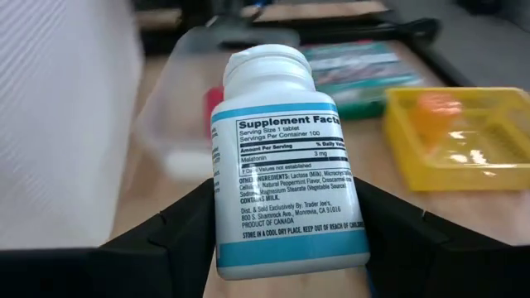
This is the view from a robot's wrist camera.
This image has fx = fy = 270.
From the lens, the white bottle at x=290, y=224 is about 80 millimeters away.
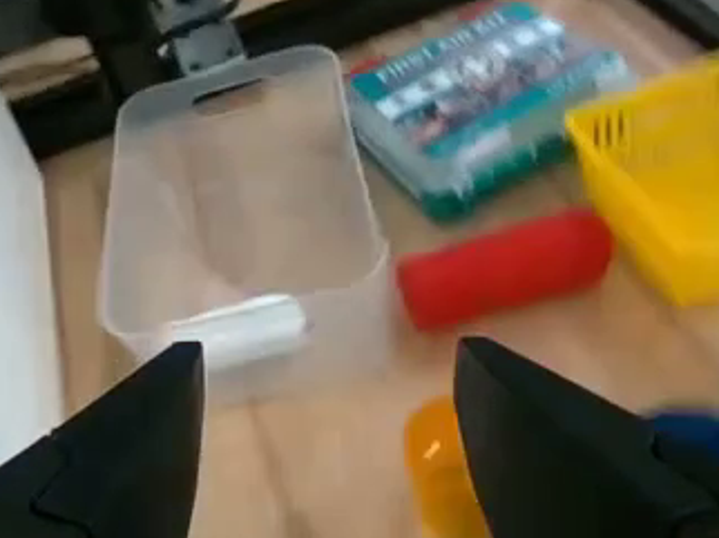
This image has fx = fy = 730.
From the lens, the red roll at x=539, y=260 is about 361 millimeters away.
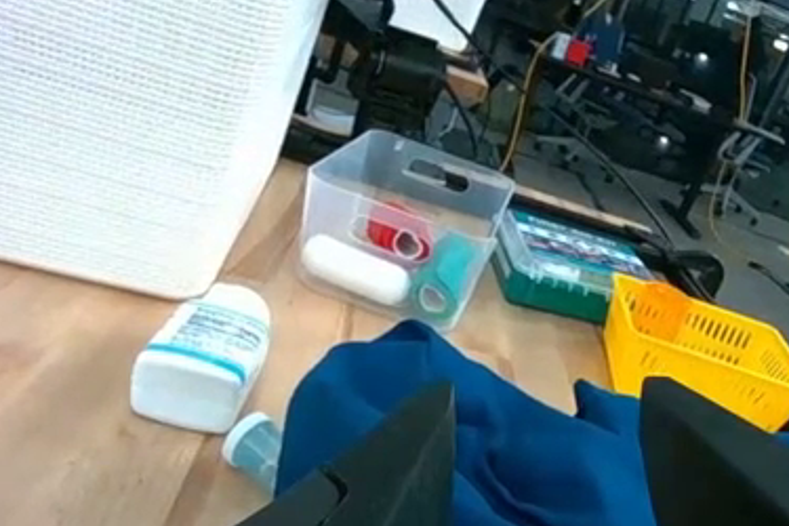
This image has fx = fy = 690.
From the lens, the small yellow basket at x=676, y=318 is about 583 millimeters away.
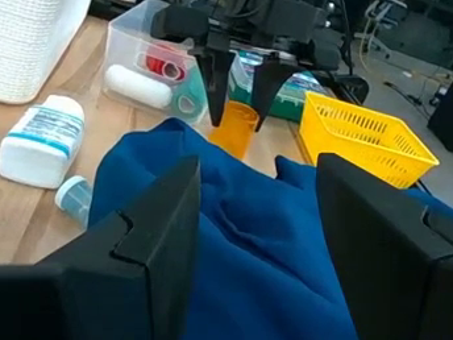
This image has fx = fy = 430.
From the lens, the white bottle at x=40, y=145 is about 313 millimeters away.
